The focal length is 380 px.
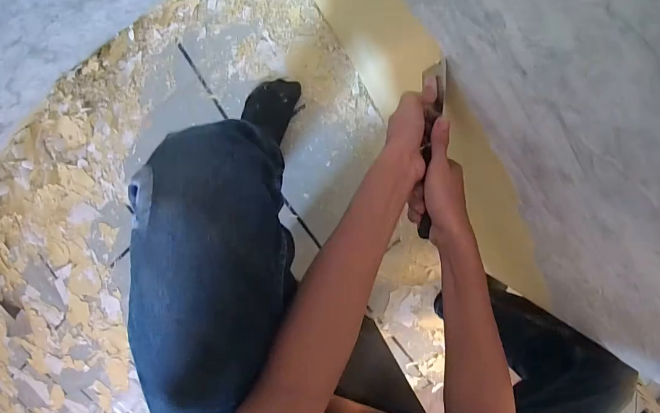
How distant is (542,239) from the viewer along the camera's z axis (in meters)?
0.415

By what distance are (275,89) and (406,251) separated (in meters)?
0.450

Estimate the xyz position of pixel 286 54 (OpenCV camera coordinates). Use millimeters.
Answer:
(-91, -298, 707)

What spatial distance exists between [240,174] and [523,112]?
0.257 metres

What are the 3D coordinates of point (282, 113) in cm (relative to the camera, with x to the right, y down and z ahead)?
(-9.2, -17.4, 70.1)

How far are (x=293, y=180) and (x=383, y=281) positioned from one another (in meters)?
0.308

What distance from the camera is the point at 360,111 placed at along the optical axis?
0.753 meters

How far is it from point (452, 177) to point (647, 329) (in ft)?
0.914

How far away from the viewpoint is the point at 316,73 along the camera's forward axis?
0.726 meters

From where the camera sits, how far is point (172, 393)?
9.77 inches

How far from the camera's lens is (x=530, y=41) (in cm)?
25.0

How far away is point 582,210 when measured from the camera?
0.999 ft

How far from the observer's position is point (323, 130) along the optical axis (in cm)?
75.5

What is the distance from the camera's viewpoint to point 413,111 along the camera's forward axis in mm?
395

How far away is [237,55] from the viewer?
2.277 ft

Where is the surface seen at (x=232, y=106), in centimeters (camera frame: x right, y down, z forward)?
(-19.6, -19.7, 71.8)
